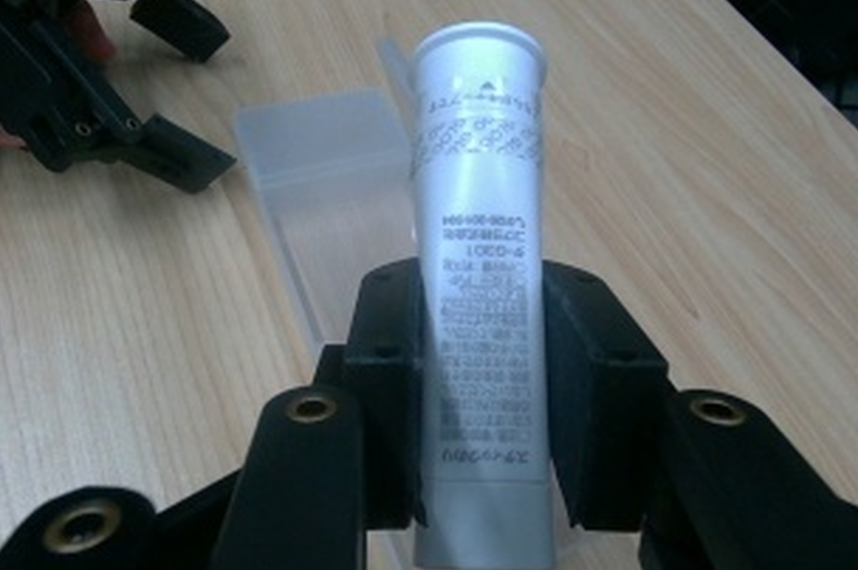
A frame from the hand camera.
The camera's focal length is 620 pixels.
Q1. Before I do anything, I need to know how wide the white printed plastic tube is. In inches, please.
A1. 0.7 in

Q2. Roughly how long would you say the white printed plastic tube is?
Options: 3.6 in | 6.7 in | 1.9 in
A2. 3.6 in

